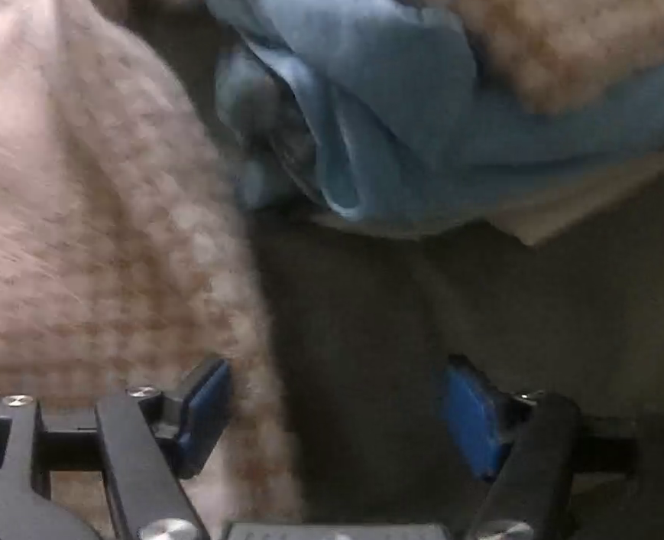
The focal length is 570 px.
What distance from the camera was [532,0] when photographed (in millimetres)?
163

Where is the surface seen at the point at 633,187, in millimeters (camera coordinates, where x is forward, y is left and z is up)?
(179, -105, 29)

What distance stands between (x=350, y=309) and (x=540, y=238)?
0.066m

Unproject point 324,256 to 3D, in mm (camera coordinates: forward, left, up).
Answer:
(191, 3, 4)

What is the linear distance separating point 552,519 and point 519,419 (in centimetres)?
3.6

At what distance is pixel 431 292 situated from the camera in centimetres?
18.1

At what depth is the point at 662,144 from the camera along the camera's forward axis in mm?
175

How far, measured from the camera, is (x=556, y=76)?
15.7 cm

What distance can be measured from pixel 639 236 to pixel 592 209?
2.0cm

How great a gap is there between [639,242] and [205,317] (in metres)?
0.146

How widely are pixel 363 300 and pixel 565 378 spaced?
0.233ft

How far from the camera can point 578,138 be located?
0.547 ft

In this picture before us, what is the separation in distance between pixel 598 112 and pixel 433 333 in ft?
0.295

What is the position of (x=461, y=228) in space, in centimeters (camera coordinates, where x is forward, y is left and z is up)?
(18.3, -4.2, 1.4)

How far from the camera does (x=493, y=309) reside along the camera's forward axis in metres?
0.177

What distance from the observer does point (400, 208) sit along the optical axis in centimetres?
17.3

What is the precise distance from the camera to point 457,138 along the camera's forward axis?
16.7 cm

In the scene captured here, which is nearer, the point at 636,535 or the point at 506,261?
the point at 636,535

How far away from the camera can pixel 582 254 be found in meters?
0.177
